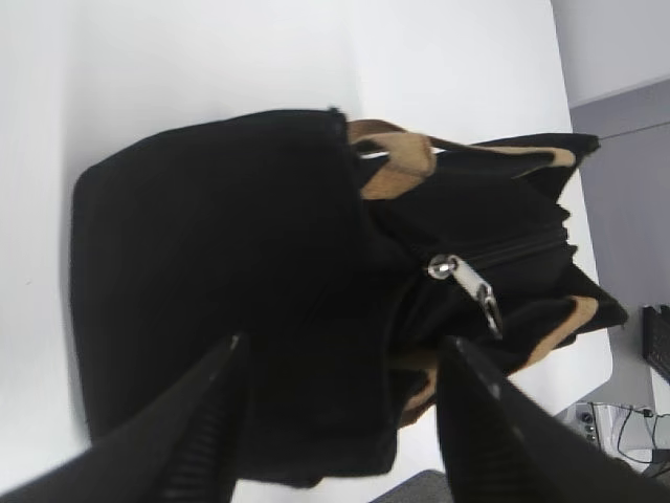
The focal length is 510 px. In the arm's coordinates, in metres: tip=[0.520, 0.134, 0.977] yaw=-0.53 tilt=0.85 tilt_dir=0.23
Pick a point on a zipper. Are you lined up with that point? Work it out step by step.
Zipper: at (512, 252)
Where the gripper would land, going straight down: (93, 350)
Error right in the image ≈ 0.129 m
Error up in the image ≈ 0.048 m
Image right, in the arm's axes = (cos(yaw), sin(yaw)) = (cos(-0.53), sin(-0.53)) = (0.863, -0.506)
Image up, in the arm's axes = (-sin(yaw), cos(yaw)) = (0.506, 0.863)
Move = error right * image right + error up * image up = 0.129 * (0.863, -0.506) + 0.048 * (0.506, 0.863) = (0.136, -0.024) m
New position = tip + move = (0.520, 0.134) + (0.136, -0.024) = (0.656, 0.110) m
Distance to move = sqrt(0.136^2 + (-0.024)^2) = 0.138 m
Lined up (within 0.02 m)? 0.138 >= 0.02, so no
